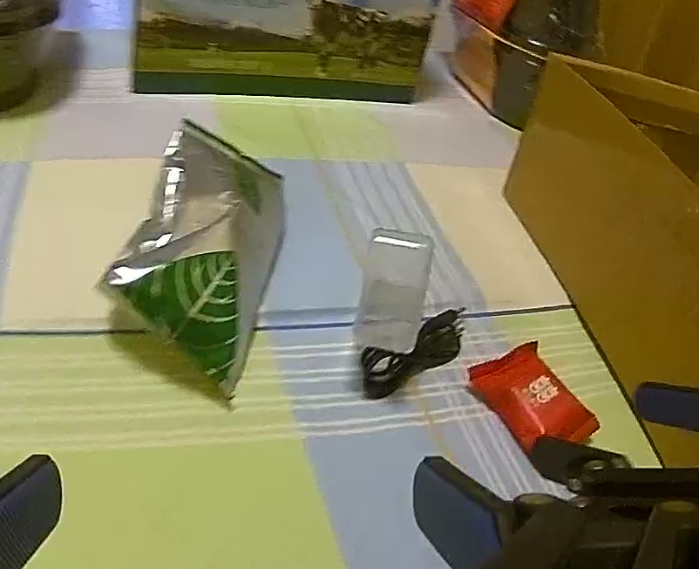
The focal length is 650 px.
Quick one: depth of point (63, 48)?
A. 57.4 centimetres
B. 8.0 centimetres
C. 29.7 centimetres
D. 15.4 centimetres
A

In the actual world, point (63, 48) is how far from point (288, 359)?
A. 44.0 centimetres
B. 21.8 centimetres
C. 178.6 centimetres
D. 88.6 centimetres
A

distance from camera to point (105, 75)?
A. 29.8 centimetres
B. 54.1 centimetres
B

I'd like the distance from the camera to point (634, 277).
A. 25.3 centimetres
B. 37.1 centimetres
B

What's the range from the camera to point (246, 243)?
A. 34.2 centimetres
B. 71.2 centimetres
A

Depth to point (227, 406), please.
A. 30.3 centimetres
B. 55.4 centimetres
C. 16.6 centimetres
A

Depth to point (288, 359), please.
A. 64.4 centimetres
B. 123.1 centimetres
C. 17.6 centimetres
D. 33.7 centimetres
D

